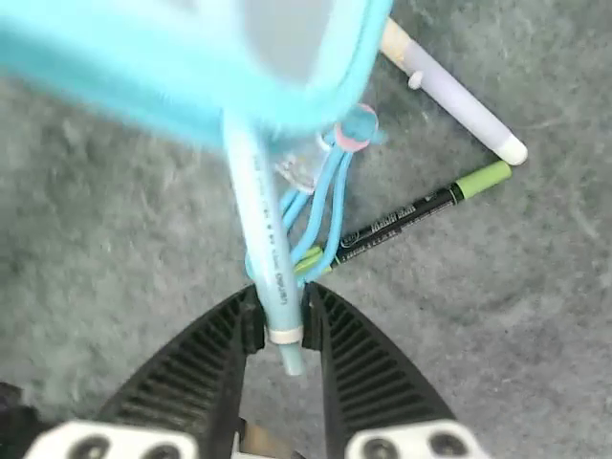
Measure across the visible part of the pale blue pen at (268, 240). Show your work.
Real size ≈ 1.2 cm
Opposite edges: (246, 246), (286, 237)
Size in the image = √((286 - 246)² + (246 - 237)²) = 41 px
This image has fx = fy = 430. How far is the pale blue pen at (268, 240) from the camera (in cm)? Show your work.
Distance from the camera = focal length × real size / size in the image = 430 × 1.2 / 41 = 12.6 cm
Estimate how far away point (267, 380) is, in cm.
25.6
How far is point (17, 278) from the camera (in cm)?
23.7
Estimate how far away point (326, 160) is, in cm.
20.8
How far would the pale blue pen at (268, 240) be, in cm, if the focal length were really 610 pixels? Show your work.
Distance from the camera = focal length × real size / size in the image = 610 × 1.2 / 41 = 17.9 cm
